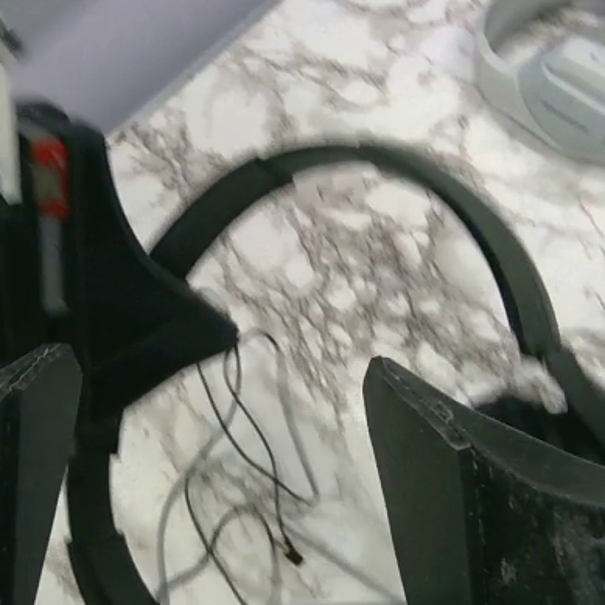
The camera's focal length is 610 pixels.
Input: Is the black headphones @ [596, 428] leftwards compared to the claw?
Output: nope
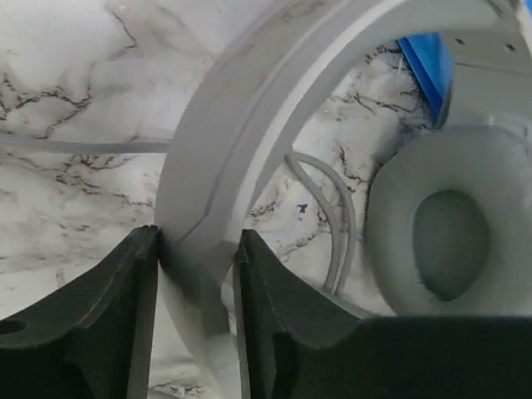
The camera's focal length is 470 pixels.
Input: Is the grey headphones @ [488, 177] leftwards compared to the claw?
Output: nope
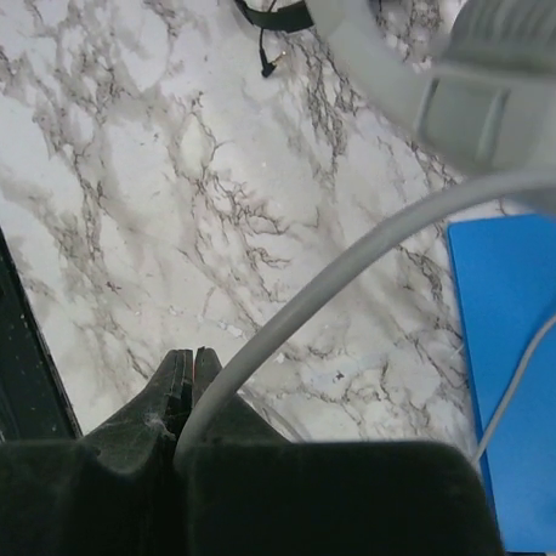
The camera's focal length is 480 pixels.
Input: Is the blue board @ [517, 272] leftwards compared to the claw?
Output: nope
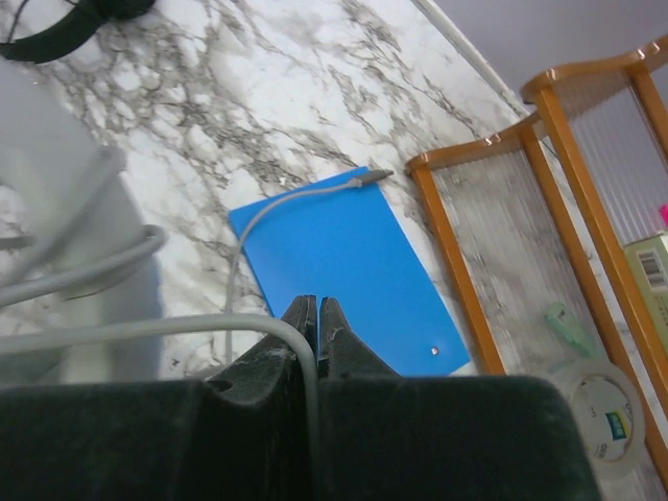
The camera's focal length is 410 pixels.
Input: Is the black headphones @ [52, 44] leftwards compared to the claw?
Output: yep
